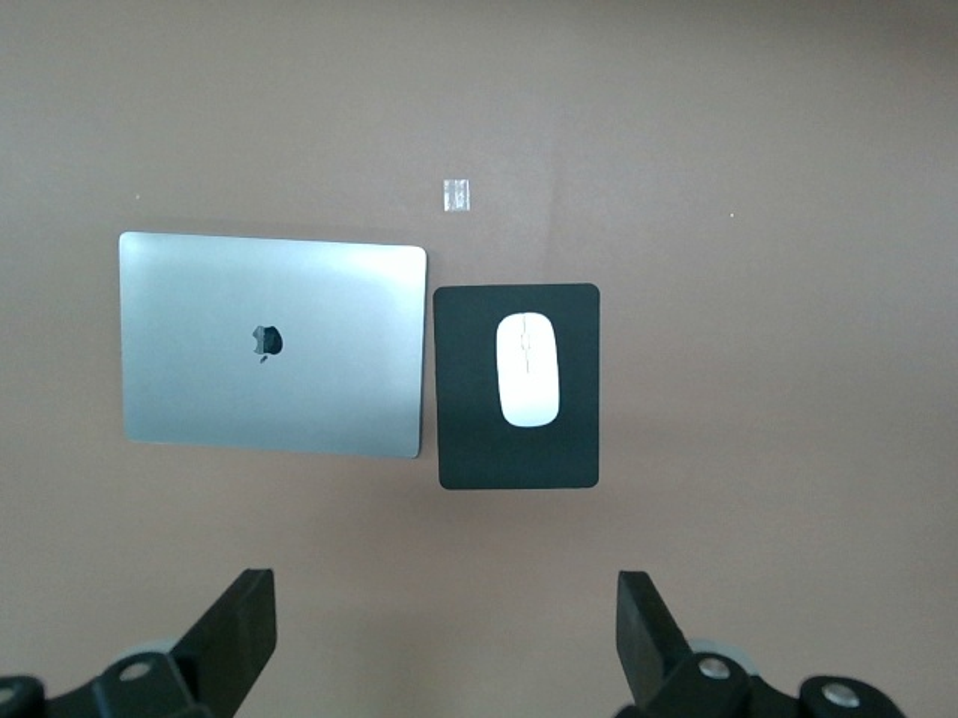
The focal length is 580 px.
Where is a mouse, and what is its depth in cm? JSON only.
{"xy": [527, 365], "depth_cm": 57.6}
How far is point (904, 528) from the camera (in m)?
0.592
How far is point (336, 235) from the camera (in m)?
0.567
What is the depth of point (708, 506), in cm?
59.5
